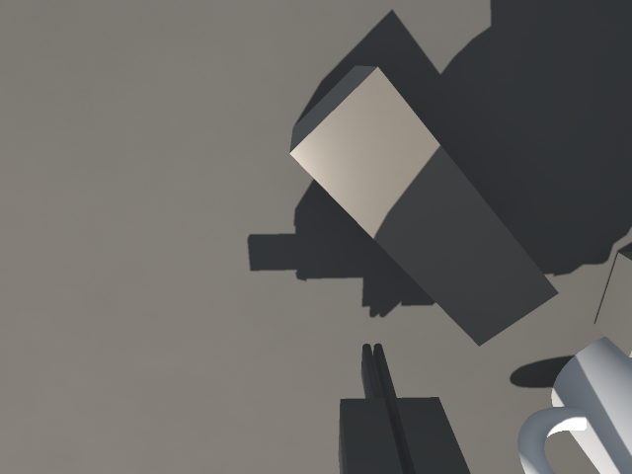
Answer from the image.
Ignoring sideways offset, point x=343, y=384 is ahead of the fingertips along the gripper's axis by 28 millimetres.
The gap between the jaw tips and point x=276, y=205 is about 69 millimetres.
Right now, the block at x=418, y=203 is 70 millimetres from the gripper tips.
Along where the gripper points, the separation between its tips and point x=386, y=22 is 22 millimetres.
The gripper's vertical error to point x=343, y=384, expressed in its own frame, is 39 millimetres down.
